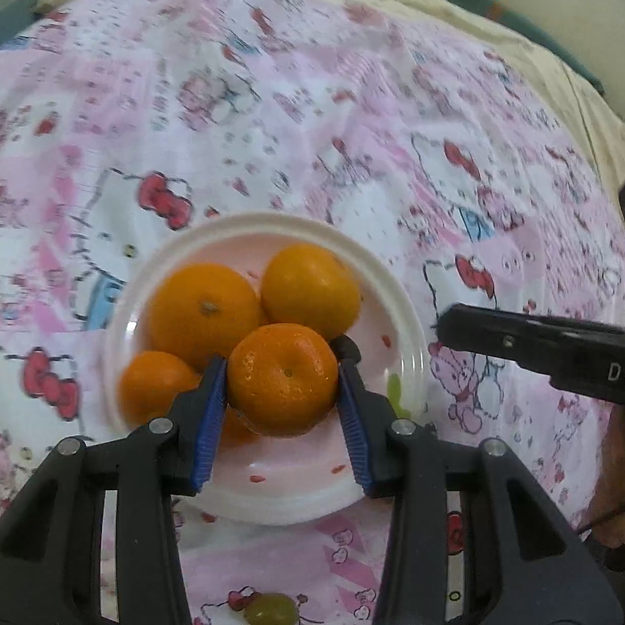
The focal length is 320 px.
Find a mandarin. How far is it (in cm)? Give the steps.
Pixel: (283, 379)
Opposite edges: (227, 380), (338, 380)
Apparent span = 338 - 227 = 111 px
Real span ≈ 3.8 cm
Depth = focal length × real span / apparent span = 320 × 3.8 / 111 = 11.0 cm
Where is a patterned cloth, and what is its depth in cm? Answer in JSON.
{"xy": [279, 111], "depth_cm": 28.5}
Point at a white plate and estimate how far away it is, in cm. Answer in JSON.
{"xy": [403, 317], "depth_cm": 20.6}
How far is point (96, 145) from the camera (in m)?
0.228
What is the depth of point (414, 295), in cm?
22.8
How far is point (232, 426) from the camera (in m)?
0.150
